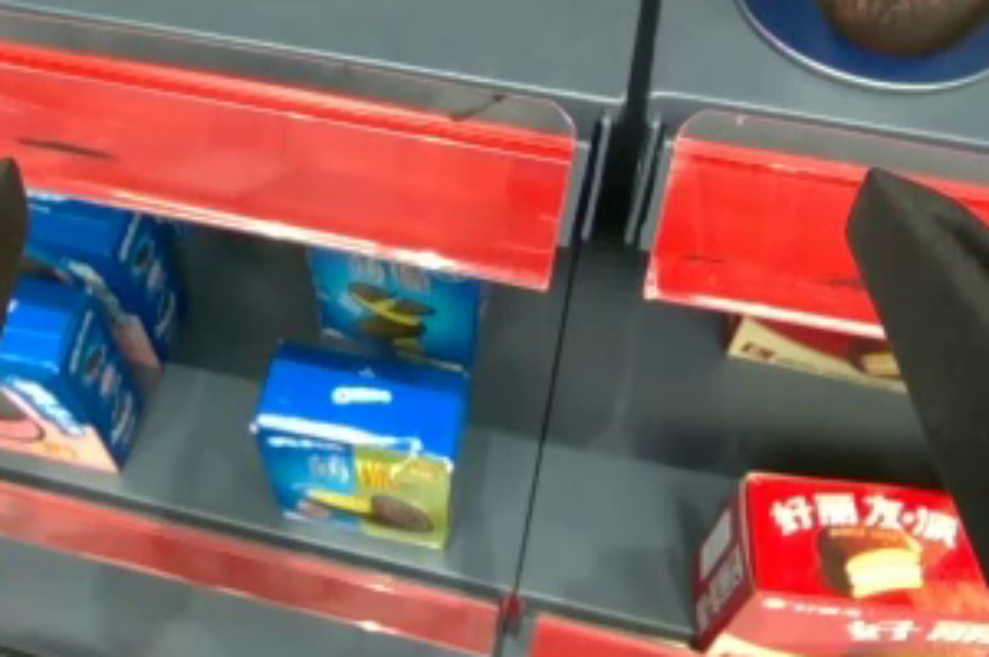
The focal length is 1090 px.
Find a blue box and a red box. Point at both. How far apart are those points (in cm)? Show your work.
Blue box: at (356, 425), depth ≈ 51.0 cm
Red box: at (839, 566), depth ≈ 48.3 cm
Difference across the image ≈ 22.4 cm
Depth difference = 51.0 - 48.3 = 2.7 cm
Distance = √(difference across the image² + depth difference²) = √(22.4² + 2.7²) = 22.6 cm
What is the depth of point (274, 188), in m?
0.278
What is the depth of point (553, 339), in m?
0.668
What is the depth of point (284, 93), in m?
0.266
